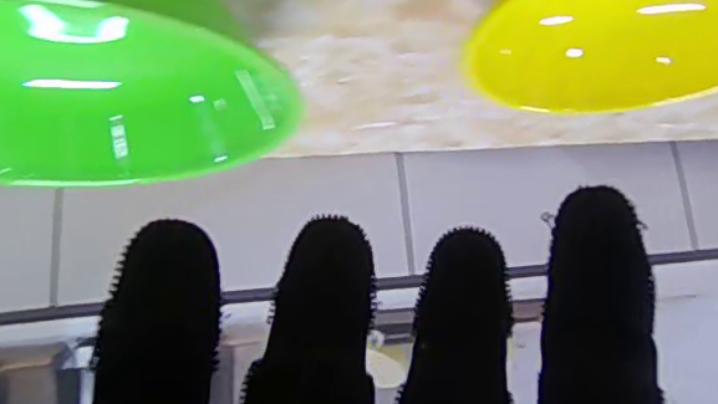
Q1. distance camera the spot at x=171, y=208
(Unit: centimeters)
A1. roughly 47.1 cm

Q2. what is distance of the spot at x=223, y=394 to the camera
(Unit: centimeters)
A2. roughly 44.4 cm

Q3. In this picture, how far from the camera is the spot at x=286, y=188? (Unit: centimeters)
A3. roughly 48.3 cm

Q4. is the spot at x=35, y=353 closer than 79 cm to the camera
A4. yes

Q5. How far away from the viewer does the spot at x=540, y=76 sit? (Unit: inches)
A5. roughly 10.8 in

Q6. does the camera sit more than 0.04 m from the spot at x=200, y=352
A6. yes

